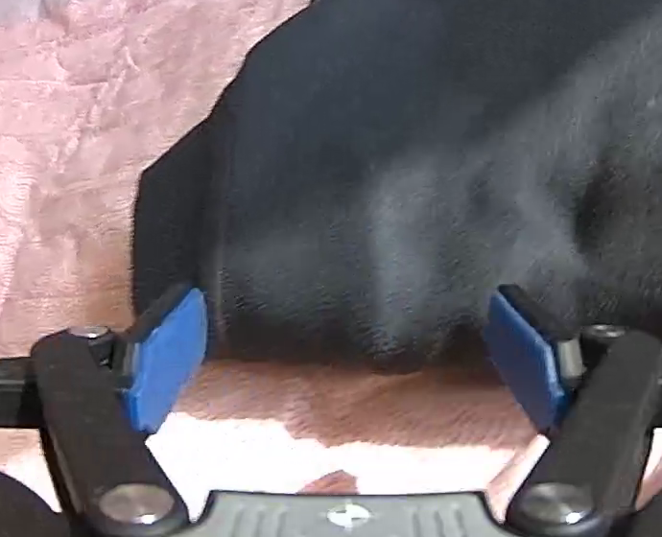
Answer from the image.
* **which farther pixel [614, 359] vs pixel [364, 12]:** Pixel [364, 12].
* **camera range to pixel [379, 391]:** 0.246 metres.
* **pixel [180, 204] z-depth:** 0.255 metres.
